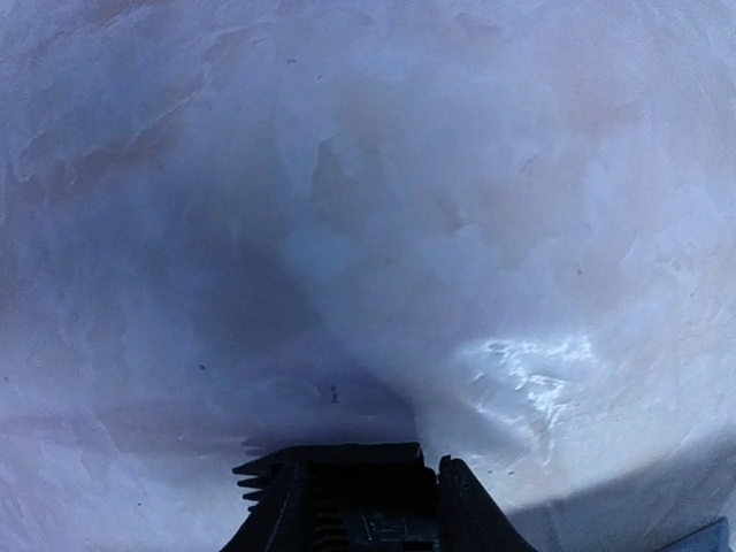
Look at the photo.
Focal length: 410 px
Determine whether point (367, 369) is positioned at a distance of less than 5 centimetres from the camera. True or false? false
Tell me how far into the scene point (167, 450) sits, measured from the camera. about 10.8 centimetres
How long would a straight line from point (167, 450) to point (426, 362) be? about 8.4 centimetres
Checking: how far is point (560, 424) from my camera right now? about 10.6 centimetres
